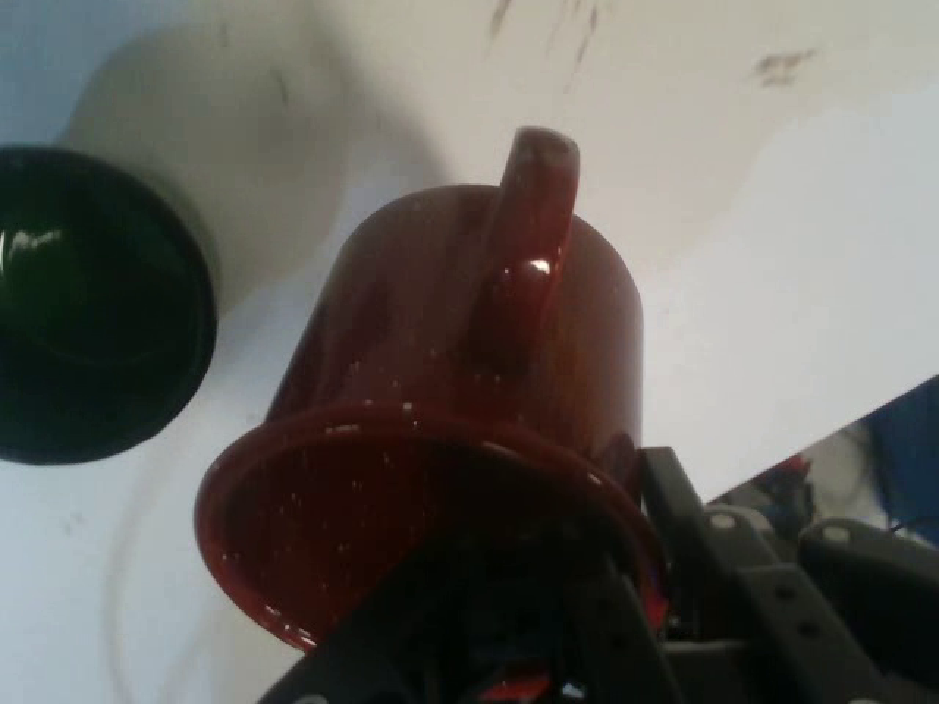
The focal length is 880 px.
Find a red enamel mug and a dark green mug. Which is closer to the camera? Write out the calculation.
Red enamel mug: pixel (454, 426), depth ~ 13.6 cm
Dark green mug: pixel (90, 305), depth ~ 31.7 cm
Depths: 13.6 < 31.7
Closer: red enamel mug
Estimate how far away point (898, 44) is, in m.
0.351
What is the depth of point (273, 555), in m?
0.191
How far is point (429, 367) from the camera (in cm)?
14.6
